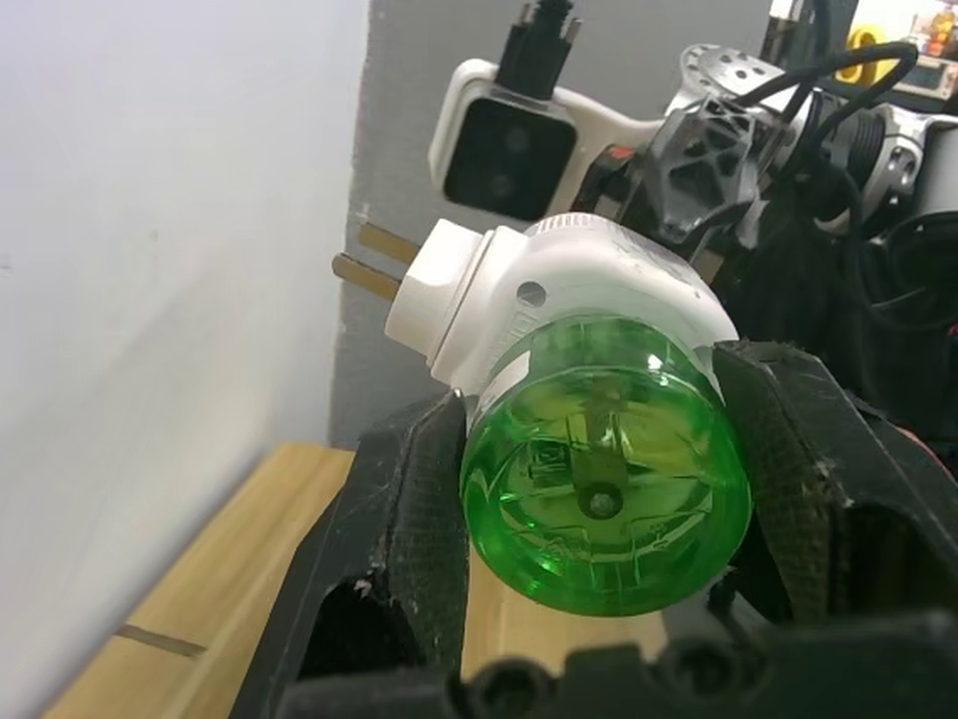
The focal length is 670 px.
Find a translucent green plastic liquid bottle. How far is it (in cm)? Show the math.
Pixel: (603, 482)
Edges: (554, 322), (639, 611)
Apparent size = √((639 − 554)² + (611 − 322)²) = 301 px
Actual size ≈ 4.6 cm
Distance from the camera = focal length × actual size ÷ apparent size = 670 × 4.6 ÷ 301 = 10.2 cm
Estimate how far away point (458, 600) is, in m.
0.086
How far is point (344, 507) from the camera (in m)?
0.071
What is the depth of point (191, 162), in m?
0.346
